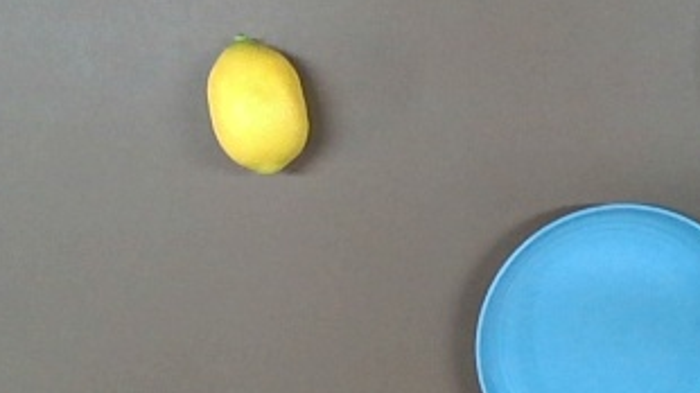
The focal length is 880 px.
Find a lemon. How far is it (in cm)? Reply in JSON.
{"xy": [254, 89], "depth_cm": 54.8}
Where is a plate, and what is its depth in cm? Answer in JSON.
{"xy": [619, 326], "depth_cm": 60.9}
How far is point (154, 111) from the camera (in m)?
0.609
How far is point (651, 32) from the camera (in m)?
0.599
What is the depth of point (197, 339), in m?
0.623
